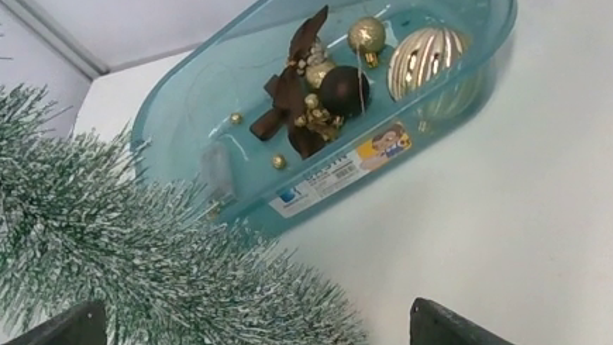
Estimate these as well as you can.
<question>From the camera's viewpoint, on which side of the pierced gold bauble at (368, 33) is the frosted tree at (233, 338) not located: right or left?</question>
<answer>Right.</answer>
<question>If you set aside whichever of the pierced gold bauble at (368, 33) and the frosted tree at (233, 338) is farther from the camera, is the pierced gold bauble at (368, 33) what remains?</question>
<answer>No.</answer>
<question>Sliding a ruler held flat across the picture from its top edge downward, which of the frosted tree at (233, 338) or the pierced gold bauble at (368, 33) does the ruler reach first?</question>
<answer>The pierced gold bauble.</answer>
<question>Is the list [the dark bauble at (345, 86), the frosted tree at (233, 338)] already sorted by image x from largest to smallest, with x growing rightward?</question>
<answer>Yes.</answer>
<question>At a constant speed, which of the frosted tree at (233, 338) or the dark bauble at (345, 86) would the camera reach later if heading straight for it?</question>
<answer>The dark bauble.</answer>
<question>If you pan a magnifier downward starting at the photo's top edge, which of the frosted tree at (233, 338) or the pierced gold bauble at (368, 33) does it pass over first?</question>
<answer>The pierced gold bauble.</answer>
